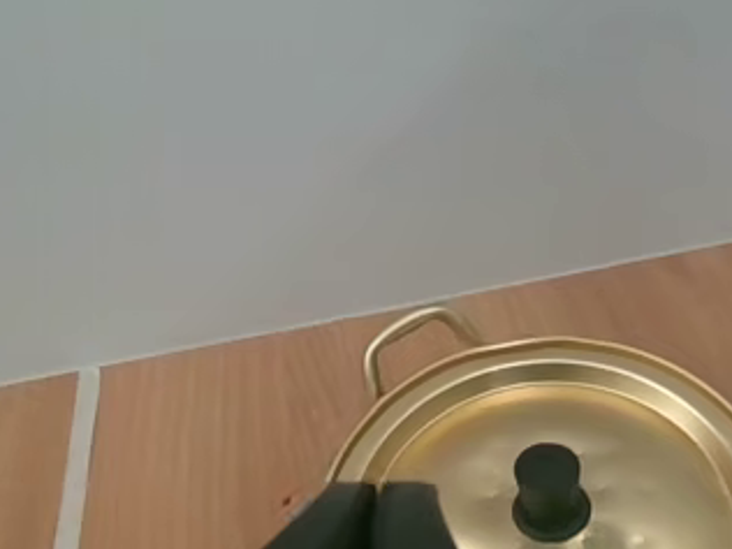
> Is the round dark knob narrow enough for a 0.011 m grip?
No.
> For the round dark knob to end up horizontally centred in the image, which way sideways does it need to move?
Left.
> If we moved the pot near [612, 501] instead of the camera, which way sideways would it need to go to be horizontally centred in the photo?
Left.
